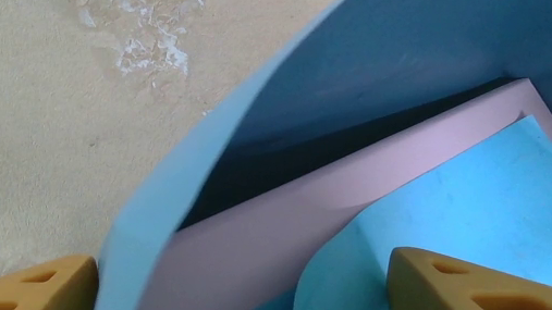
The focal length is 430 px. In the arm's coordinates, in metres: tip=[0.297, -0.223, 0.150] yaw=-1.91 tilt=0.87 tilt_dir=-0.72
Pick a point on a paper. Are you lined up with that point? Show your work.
Paper: at (505, 206)
Going straight down, the gripper lands at: (239, 270)
Gap right in the picture ≈ 0.072 m
Gap up in the picture ≈ 0.017 m
Picture right, in the arm's axes = (cos(yaw), sin(yaw)) = (cos(-1.91), sin(-1.91)) = (-0.333, -0.943)
Picture up, in the arm's axes = (-sin(yaw), cos(yaw)) = (0.943, -0.333)
Move = gap right × picture right + gap up × picture up = 0.072 × (-0.333, -0.943) + 0.017 × (0.943, -0.333) = (-0.008, -0.074) m
New position = tip + move = (0.297, -0.223) + (-0.008, -0.074) = (0.289, -0.297) m
Distance to move = √((-0.008)² + (-0.074)²) = 0.074 m
Lined up (within 0.02 m)? 0.074 ≥ 0.02, so no
